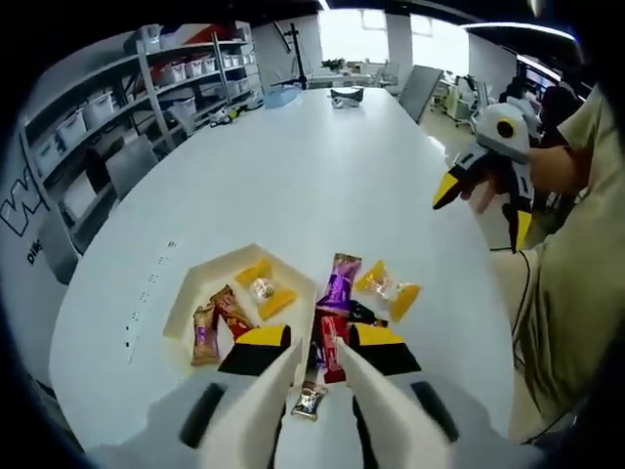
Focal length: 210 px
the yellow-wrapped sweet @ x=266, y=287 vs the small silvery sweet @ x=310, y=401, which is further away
The yellow-wrapped sweet
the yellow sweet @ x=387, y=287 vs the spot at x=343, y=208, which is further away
The spot at x=343, y=208
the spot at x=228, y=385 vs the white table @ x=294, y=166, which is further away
The white table @ x=294, y=166
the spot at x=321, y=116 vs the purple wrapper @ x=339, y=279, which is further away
The spot at x=321, y=116
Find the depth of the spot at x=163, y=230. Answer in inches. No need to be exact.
Approximately 15 in
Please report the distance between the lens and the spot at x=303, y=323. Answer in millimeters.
Approximately 219 mm
